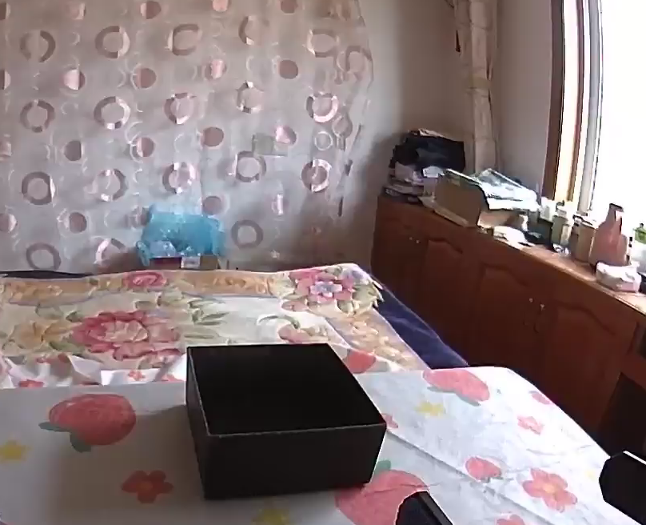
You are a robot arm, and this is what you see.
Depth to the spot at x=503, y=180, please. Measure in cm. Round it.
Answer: 202
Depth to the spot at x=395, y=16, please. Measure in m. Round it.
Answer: 2.32
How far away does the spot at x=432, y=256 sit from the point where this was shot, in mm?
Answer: 2154
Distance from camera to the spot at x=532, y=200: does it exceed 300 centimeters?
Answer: No.
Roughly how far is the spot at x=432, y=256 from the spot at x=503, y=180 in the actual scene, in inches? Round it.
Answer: 19
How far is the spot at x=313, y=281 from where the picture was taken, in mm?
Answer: 1606
